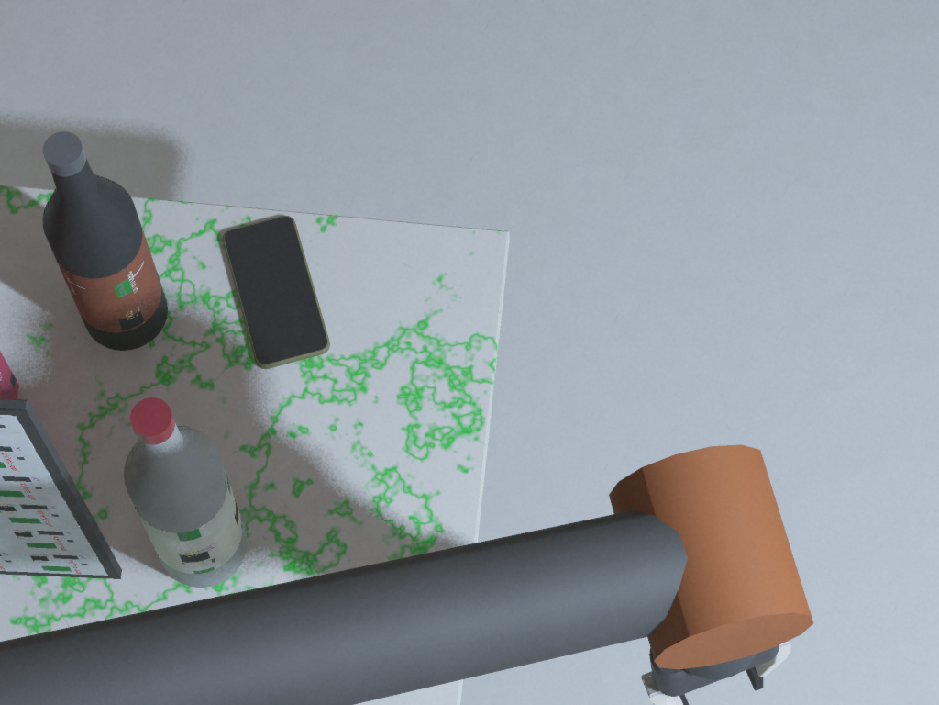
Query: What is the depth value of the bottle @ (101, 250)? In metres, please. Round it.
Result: 1.6 meters
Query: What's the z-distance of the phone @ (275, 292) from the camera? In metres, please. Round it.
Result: 1.8 meters
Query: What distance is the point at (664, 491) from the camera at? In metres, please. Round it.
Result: 1.2 meters
